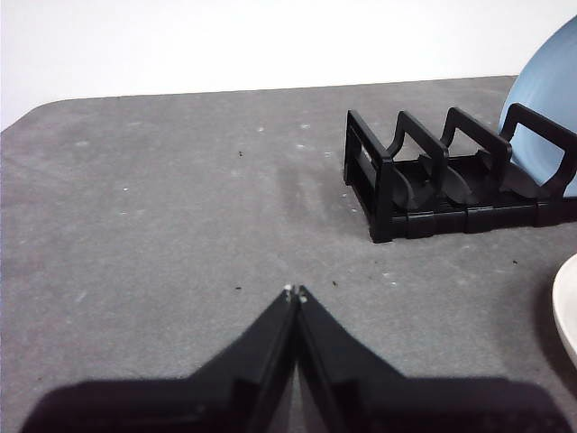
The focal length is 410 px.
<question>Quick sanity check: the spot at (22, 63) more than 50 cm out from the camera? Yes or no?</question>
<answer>Yes</answer>
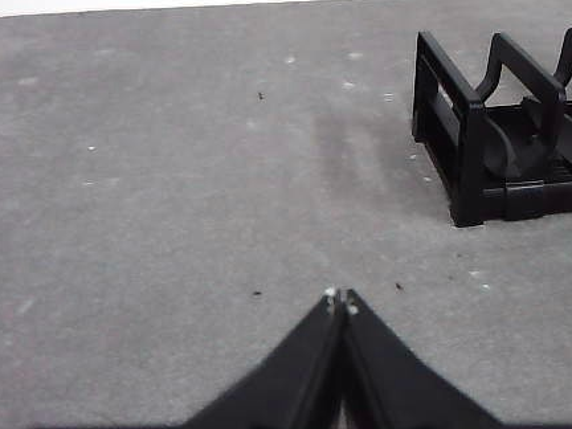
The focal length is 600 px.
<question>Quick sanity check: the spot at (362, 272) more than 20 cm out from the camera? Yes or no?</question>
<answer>Yes</answer>
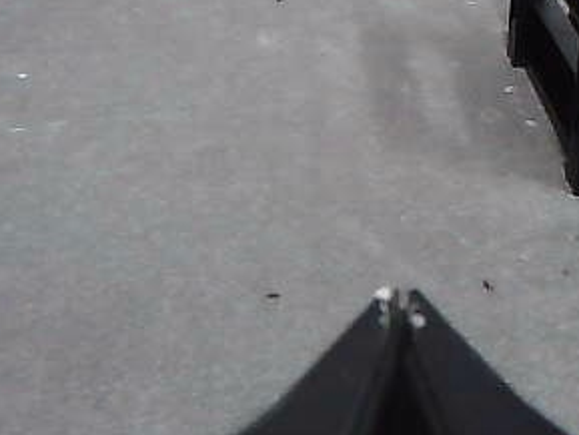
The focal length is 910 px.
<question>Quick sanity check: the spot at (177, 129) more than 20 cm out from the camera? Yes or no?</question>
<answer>Yes</answer>
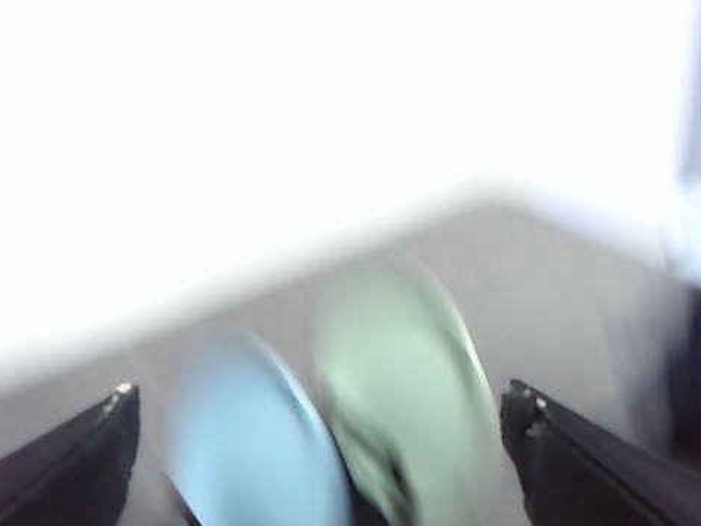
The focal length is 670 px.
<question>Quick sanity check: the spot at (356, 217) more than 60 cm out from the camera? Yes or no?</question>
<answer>Yes</answer>
